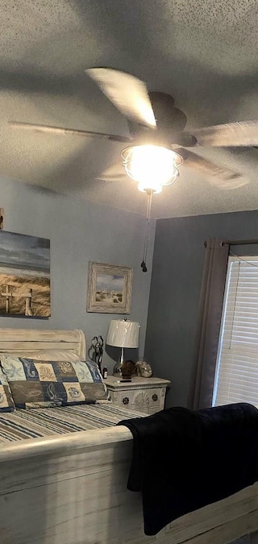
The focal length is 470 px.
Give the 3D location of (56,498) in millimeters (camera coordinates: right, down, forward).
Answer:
(-266, 831, 1611)

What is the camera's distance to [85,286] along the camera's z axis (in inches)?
178

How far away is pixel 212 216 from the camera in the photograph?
4556 millimetres

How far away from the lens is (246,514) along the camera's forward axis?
8.26 feet

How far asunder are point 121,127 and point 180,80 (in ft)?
2.04

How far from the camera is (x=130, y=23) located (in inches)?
74.2

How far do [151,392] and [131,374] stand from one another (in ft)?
0.91

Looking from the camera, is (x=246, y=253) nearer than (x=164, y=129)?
No

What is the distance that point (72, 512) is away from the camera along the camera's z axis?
5.47 ft

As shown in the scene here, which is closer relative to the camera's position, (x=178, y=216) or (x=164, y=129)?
(x=164, y=129)

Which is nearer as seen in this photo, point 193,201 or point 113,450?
point 113,450

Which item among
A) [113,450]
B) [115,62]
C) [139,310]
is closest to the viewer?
[113,450]

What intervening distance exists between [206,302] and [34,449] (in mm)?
3042

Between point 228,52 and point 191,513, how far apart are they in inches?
79.5

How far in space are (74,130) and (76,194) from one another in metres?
2.18

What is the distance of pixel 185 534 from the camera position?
2.14m

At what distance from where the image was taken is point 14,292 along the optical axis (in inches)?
157

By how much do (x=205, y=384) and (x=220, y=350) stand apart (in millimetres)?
344

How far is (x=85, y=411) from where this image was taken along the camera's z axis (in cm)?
329

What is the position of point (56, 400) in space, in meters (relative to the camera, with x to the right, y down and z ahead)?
(-0.54, 0.96, 3.39)

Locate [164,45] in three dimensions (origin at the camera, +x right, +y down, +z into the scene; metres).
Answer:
(0.14, -0.82, 1.98)

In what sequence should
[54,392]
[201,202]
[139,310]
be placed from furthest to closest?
[139,310], [201,202], [54,392]

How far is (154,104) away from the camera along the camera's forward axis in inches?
89.3
